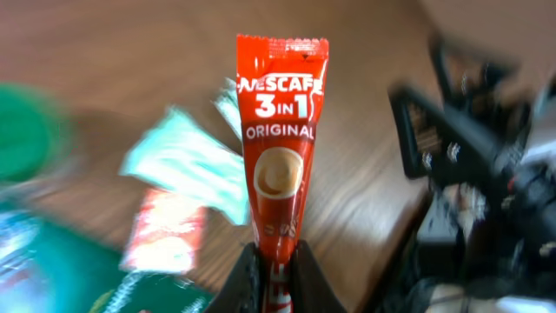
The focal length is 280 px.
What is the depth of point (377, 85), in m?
0.50
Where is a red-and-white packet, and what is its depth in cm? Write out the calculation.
Position in the image: (165, 242)
Edges: (155, 271), (180, 194)
Apparent size = √((180 - 155)² + (271 - 194)²) = 81 px
Real size ≈ 7.6 cm
Distance = focal length · real size / apparent size = 280 · 7.6 / 81 = 26.3 cm
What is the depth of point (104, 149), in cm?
27.5
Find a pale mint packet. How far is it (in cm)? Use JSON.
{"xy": [178, 159], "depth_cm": 29.3}
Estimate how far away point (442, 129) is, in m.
0.20
